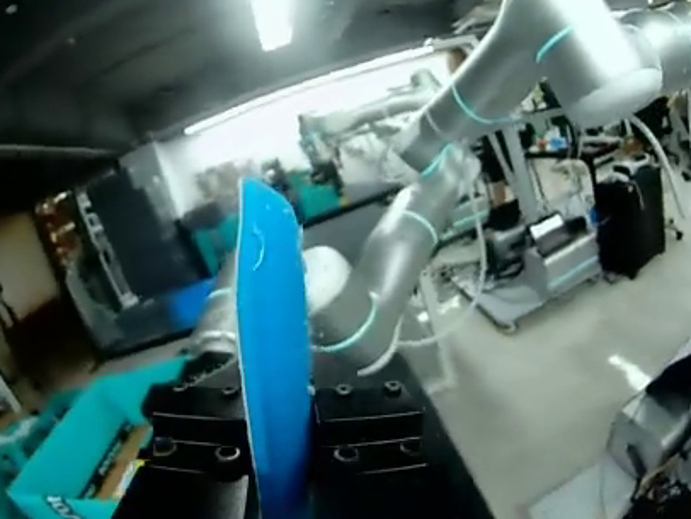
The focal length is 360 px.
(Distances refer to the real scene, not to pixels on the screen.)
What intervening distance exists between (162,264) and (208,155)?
333.2 centimetres

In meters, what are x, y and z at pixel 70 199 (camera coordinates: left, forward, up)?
(3.299, 3.389, 0.667)

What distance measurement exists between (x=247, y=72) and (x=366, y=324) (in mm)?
4591

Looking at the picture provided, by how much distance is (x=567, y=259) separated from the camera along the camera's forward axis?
1.675 m

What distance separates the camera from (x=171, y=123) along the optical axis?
420.5cm

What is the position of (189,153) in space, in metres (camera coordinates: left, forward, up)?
(2.123, 4.476, 1.447)

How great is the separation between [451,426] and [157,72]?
452.2 centimetres

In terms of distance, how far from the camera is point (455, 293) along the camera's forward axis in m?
2.346

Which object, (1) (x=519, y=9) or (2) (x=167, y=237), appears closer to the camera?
(1) (x=519, y=9)

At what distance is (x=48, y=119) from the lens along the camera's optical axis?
268.0 centimetres

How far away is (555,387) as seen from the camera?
126.9cm

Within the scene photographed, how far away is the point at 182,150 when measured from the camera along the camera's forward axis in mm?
4455

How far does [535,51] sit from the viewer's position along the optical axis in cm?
30.4

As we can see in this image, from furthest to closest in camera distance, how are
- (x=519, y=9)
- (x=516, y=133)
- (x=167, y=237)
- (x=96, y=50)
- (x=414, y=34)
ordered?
(x=414, y=34) → (x=96, y=50) → (x=516, y=133) → (x=167, y=237) → (x=519, y=9)

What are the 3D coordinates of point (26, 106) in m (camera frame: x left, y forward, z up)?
(3.223, 2.343, 1.533)

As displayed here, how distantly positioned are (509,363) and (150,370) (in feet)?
4.936

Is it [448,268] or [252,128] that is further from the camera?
[252,128]

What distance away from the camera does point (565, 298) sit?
1.763m

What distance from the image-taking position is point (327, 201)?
285.6 cm

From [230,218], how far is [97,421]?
1412 mm

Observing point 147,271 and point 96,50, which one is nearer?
point 147,271

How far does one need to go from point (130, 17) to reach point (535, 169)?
3.475 m

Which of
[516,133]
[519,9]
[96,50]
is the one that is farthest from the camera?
[96,50]
